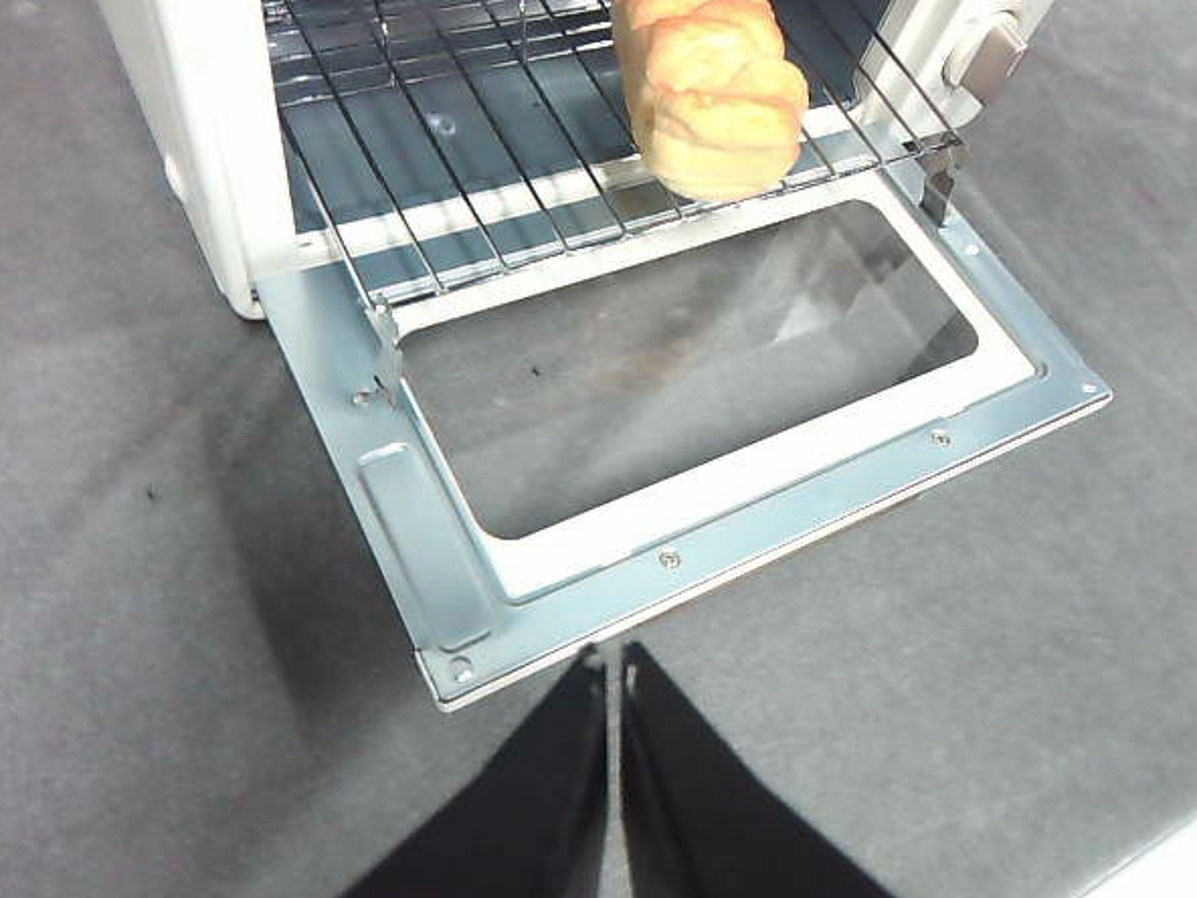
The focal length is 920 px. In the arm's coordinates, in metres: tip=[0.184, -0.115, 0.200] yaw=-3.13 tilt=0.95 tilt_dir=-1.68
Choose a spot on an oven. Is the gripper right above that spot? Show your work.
Oven: at (597, 391)
Where the gripper would land: (517, 863)
Offset right in the picture ~ 0.022 m
Offset up in the picture ~ 0.176 m
Picture right, in the arm's axes = (cos(yaw), sin(yaw)) = (cos(-3.13), sin(-3.13)) = (-1.000, -0.012)
Picture up, in the arm's axes = (-sin(yaw), cos(yaw)) = (0.012, -1.000)
Move = offset right * picture right + offset up * picture up = 0.022 * (-1.000, -0.012) + 0.176 * (0.012, -1.000) = (-0.020, -0.176) m
New position = tip + move = (0.184, -0.115) + (-0.020, -0.176) = (0.164, -0.291) m
Length of the move = sqrt((-0.020)**2 + (-0.176)**2) = 0.177 m
Lined up (within 0.02 m)? 0.177 >= 0.02, so no
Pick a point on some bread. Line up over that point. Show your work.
Bread: at (714, 96)
Where the gripper would land: (517, 863)
Offset right in the picture ~ 0.042 m
Offset up in the picture ~ 0.212 m
Picture right, in the arm's axes = (cos(yaw), sin(yaw)) = (cos(-3.13), sin(-3.13)) = (-1.000, -0.012)
Picture up, in the arm's axes = (-sin(yaw), cos(yaw)) = (0.012, -1.000)
Move = offset right * picture right + offset up * picture up = 0.042 * (-1.000, -0.012) + 0.212 * (0.012, -1.000) = (-0.039, -0.213) m
New position = tip + move = (0.184, -0.115) + (-0.039, -0.213) = (0.145, -0.328) m
Length of the move = sqrt((-0.039)**2 + (-0.213)**2) = 0.217 m
Lined up before moving (within 0.02 m)? 0.217 >= 0.02, so no
